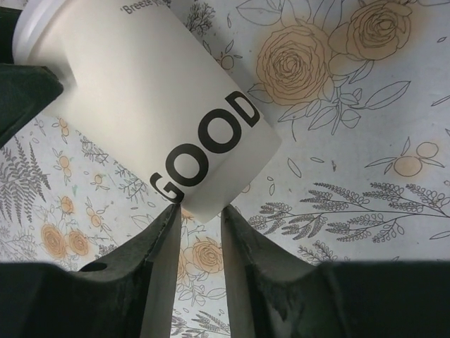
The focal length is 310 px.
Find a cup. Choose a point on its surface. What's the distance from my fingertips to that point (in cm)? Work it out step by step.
Where the fingertips would meet: pixel (200, 210), depth ≈ 14.9 cm
Cup: pixel (151, 100), depth ≈ 12.9 cm
Forward = object depth − fingertip depth = 12.9 − 14.9 = -2.0 cm
Right of the fingertips ≈ -2.0 cm
Down from the fingertips ≈ -4.9 cm
Total distance = √(forward² + right² + down²) = √((-2.0)² + (-2.0)² + (-4.9)²) = 5.7 cm
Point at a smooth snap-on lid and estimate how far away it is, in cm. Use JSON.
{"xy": [27, 27], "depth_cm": 12.2}
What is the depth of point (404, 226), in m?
0.158
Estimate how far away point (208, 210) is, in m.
0.143
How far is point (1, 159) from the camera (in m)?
0.330
